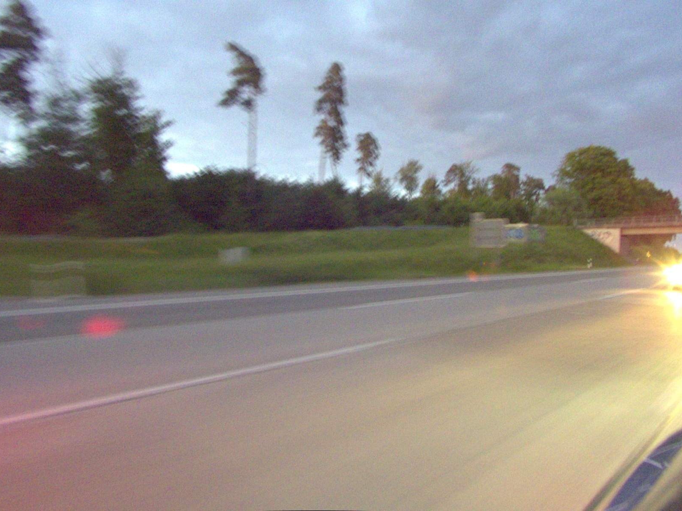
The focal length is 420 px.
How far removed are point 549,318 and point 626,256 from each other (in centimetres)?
6933

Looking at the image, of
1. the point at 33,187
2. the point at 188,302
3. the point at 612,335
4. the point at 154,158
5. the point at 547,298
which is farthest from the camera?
the point at 154,158

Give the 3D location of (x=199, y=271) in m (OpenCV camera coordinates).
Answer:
(-6.47, 0.70, 19.01)

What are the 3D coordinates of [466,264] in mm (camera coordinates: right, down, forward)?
(10254, 682, 35341)

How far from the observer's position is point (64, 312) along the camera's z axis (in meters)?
10.1

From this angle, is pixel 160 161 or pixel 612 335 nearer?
pixel 612 335

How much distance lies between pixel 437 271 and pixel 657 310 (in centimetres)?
2009

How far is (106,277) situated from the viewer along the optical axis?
16.5 m

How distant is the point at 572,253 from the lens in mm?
54984

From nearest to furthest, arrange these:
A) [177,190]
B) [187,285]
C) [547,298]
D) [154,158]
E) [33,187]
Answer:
[547,298], [187,285], [33,187], [177,190], [154,158]

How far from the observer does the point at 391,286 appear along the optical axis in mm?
18839

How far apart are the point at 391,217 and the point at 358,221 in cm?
1480

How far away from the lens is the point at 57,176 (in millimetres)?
44467

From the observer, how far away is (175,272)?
18.4 metres

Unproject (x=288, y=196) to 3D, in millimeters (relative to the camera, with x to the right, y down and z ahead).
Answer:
(-7148, -7680, 56507)

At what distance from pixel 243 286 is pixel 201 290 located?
208 centimetres

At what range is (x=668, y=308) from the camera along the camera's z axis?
39.8 ft

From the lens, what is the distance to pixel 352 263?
27242 millimetres

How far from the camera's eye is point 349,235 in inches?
1973

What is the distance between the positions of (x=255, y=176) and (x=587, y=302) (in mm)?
62546

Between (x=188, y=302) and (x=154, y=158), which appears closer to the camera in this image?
(x=188, y=302)

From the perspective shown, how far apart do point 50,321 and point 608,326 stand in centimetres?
1180

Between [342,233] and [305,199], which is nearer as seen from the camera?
[342,233]
